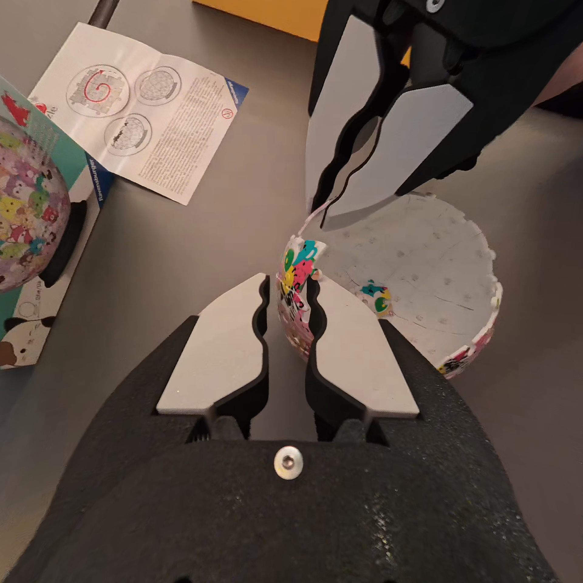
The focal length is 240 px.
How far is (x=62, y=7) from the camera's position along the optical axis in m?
0.276

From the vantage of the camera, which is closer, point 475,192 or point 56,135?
point 56,135

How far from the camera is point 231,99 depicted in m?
0.262

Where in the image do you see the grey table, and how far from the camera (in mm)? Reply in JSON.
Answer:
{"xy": [189, 284], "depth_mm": 233}

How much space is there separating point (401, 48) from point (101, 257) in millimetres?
274

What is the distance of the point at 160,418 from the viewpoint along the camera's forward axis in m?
0.061

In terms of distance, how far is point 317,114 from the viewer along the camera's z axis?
12.9 cm

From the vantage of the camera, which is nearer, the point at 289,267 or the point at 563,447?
the point at 289,267

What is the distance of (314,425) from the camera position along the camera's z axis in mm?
216

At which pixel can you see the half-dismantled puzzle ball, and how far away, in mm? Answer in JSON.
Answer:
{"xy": [410, 277], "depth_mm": 182}

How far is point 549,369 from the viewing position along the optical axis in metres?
0.227

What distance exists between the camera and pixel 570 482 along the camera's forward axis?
0.698 ft

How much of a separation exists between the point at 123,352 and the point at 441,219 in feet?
0.902

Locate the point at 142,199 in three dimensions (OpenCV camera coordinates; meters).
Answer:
(-0.148, -0.091, 0.244)

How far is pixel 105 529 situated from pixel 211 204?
0.245 m

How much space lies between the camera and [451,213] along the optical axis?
0.486 ft

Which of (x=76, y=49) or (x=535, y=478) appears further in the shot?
(x=76, y=49)

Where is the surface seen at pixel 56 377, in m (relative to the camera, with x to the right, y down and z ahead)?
(-0.209, 0.077, 0.218)

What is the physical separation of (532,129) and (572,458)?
32.5 cm
